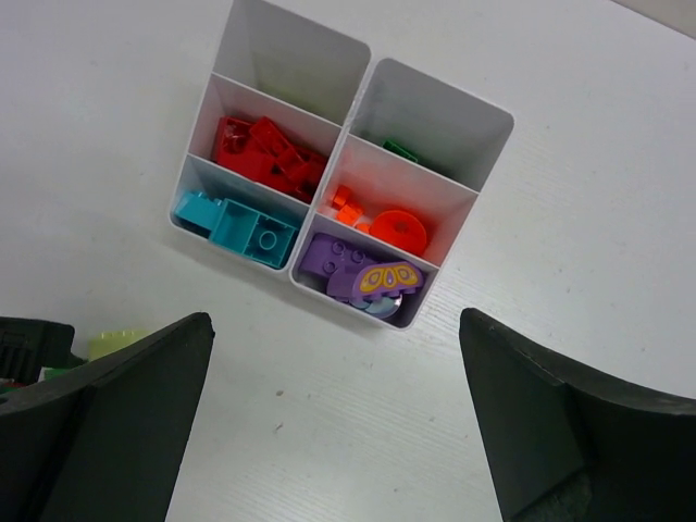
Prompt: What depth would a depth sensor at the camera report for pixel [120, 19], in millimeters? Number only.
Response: 394

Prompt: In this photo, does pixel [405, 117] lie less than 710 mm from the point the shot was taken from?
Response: yes

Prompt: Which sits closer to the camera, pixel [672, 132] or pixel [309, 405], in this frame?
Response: pixel [309, 405]

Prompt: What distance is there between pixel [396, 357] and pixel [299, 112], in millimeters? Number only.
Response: 212

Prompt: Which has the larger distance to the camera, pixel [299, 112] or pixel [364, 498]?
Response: pixel [364, 498]

